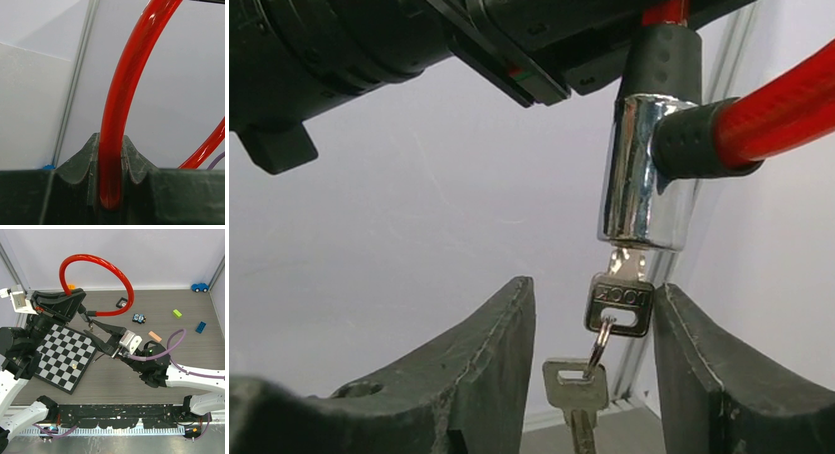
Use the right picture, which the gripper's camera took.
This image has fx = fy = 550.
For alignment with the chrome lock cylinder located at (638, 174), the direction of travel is right.
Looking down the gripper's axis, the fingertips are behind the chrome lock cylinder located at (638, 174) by 1.8 centimeters.
